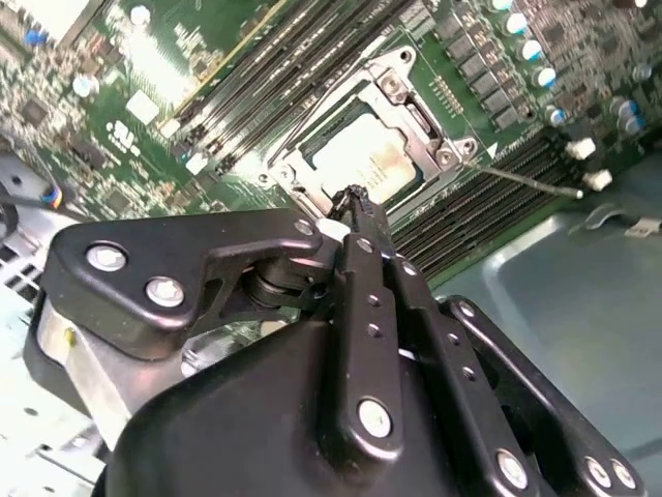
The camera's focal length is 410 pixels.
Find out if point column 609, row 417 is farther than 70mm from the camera Yes
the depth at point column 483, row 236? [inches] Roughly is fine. I'd estimate 9in.
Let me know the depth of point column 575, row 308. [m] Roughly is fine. About 0.18m.
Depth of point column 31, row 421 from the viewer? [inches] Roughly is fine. Looks like 8in.
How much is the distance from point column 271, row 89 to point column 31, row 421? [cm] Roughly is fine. 20cm
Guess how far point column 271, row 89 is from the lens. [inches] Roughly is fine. Estimated at 8in.
